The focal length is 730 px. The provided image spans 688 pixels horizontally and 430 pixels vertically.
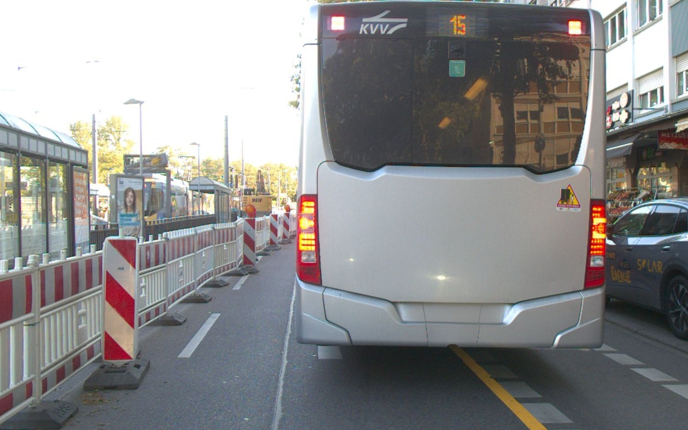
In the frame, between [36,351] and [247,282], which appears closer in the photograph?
[36,351]

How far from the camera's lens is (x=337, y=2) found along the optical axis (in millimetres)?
5861

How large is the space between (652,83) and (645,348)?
61.2 feet

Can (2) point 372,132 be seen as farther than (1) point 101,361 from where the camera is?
No

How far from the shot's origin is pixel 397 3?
575cm

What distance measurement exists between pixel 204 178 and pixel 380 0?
41033 millimetres

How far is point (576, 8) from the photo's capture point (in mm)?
5777

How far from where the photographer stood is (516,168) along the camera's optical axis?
18.5 feet

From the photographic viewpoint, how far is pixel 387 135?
18.6ft

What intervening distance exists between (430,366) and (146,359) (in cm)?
265

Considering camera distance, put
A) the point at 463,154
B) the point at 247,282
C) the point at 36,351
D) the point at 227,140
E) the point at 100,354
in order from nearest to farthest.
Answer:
the point at 36,351 < the point at 463,154 < the point at 100,354 < the point at 247,282 < the point at 227,140

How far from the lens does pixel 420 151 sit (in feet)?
18.8

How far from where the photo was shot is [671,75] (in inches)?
862

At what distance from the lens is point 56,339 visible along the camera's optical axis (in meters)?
5.62

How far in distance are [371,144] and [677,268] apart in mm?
4908

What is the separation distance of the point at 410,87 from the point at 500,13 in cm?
95

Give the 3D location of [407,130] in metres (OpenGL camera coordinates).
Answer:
(0.50, 0.63, -5.71)

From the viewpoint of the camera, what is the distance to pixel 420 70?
18.4 ft

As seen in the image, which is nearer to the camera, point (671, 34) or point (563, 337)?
point (563, 337)

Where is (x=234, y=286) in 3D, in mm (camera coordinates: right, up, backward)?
(-2033, -1274, -13770)

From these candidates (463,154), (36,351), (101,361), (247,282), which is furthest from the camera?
(247,282)

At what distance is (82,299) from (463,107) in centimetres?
350

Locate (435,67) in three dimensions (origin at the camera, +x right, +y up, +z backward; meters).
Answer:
(0.70, 1.08, -5.59)
